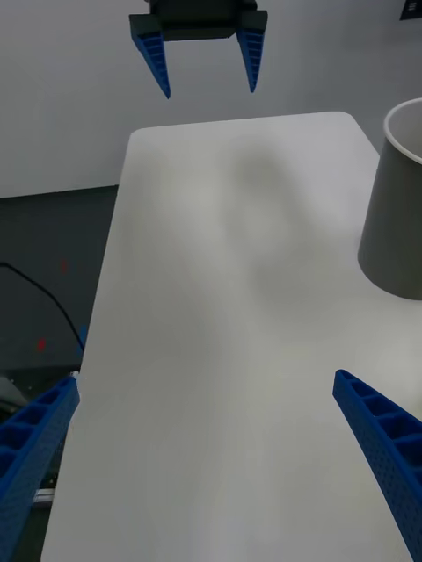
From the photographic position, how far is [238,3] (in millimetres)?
425

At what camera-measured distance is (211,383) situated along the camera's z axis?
46.6cm

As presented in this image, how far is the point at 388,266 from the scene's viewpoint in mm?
510

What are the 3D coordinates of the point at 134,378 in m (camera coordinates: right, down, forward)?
(-0.101, 0.131, 0.475)

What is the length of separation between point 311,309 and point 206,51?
5.057 ft

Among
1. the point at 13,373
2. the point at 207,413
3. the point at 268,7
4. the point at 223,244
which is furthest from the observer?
the point at 268,7

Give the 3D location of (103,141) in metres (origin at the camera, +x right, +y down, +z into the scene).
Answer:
(-0.563, -0.769, 1.859)

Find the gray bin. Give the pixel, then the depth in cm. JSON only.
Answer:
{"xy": [397, 219], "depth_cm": 44.5}

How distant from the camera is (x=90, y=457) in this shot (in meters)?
0.410

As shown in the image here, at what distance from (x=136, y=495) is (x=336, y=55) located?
1971 millimetres

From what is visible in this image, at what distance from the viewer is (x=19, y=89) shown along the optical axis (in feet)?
5.316

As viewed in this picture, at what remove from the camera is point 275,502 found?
14.69 inches

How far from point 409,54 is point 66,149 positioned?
181.2 centimetres

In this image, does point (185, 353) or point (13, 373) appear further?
point (13, 373)

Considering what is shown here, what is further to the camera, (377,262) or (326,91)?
(326,91)

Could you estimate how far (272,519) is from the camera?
363mm

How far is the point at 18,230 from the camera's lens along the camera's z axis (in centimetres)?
189.5

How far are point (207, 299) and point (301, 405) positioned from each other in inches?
8.36
